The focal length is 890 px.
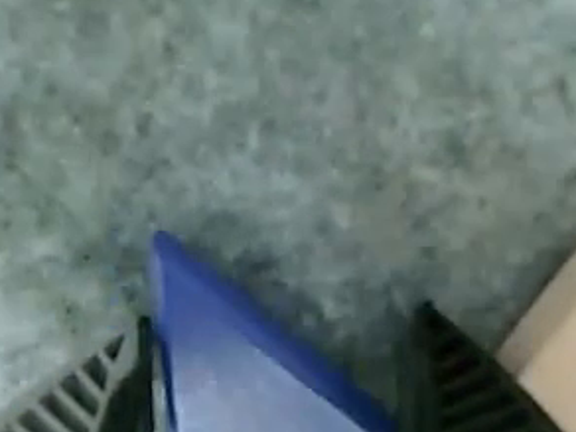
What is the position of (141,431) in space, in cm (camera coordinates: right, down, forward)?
(-1.8, 2.6, 10.9)

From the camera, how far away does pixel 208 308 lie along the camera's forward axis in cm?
10.7

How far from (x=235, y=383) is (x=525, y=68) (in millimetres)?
50

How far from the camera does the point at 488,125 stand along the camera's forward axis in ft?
0.35

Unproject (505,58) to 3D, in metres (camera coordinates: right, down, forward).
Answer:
(0.025, -0.018, 0.105)

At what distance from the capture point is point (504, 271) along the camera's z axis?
0.12 m

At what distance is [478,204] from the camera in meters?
0.11

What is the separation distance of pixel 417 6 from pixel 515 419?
0.05 metres

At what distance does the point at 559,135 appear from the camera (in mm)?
109

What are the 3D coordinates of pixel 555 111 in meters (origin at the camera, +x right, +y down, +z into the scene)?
(0.031, -0.012, 0.108)

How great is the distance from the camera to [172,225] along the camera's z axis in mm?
110

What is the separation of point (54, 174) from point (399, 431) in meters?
0.05

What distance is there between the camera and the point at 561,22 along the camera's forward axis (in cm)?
10.4

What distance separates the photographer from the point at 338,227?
0.365 ft

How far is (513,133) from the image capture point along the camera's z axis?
10.8 centimetres

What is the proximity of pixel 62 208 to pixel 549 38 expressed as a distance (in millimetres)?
61

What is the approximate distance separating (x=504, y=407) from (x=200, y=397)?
0.117 ft

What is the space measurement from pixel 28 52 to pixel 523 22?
0.186 feet
